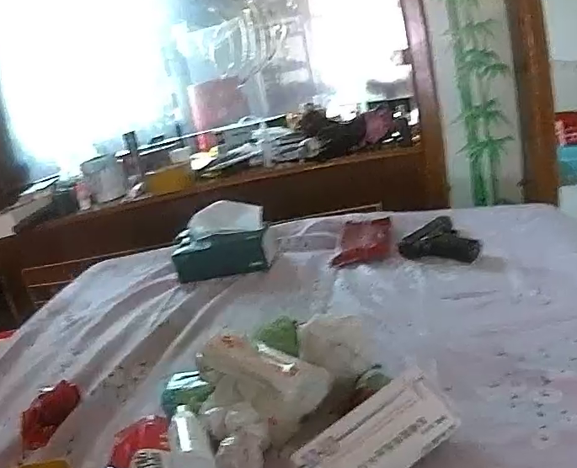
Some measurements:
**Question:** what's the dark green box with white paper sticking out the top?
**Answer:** a tissue box

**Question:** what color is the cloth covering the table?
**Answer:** It's a pale pinkish white.

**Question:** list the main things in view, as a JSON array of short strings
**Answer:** ["tissue box", "red packet", "black object", "pile of packaged items", "white box with printed text", "crumpled red item", "tablecloth", "cluttered wooden ledge", "green bamboo decoration"]

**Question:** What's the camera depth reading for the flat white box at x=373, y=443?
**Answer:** About 31.8 centimeters

